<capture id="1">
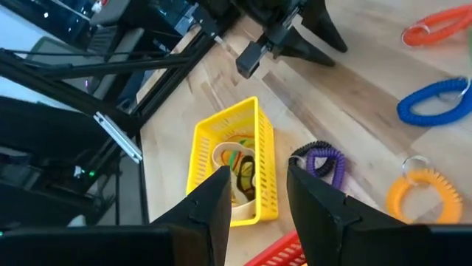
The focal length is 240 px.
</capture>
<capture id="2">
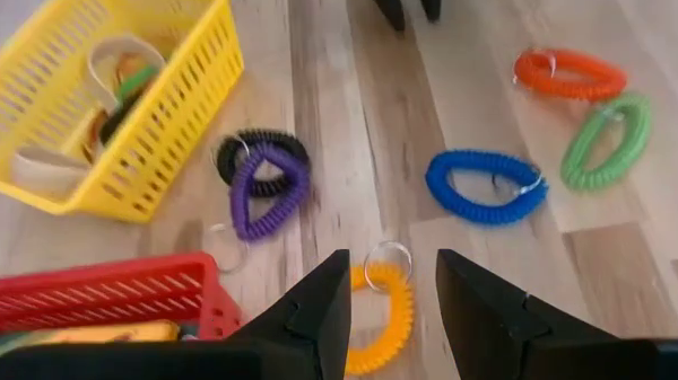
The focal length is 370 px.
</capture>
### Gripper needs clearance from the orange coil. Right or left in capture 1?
Left.

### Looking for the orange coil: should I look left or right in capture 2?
Right.

